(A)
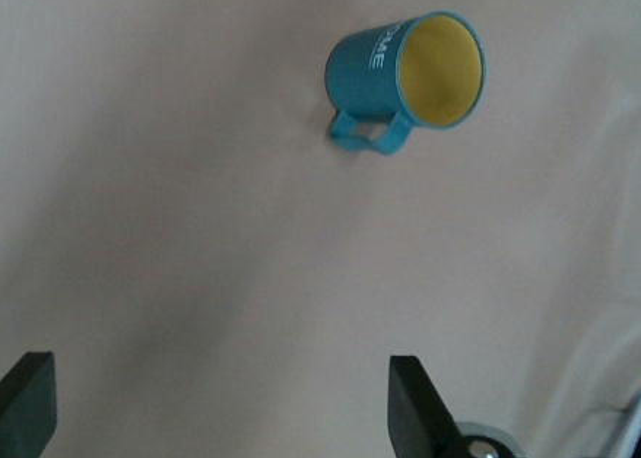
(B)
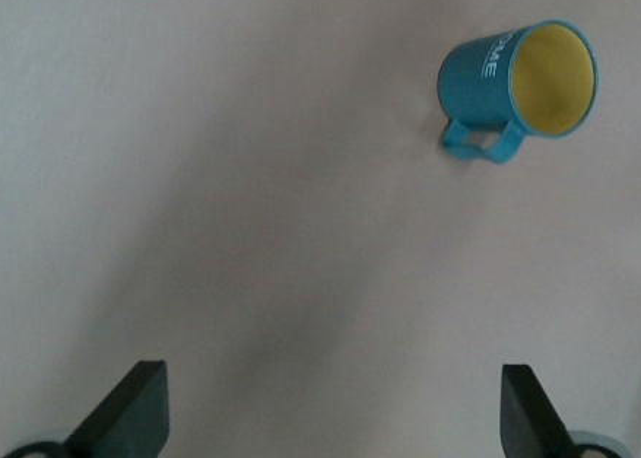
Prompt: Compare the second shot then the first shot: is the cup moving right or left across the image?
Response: left

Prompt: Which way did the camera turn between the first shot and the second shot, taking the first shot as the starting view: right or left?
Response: left

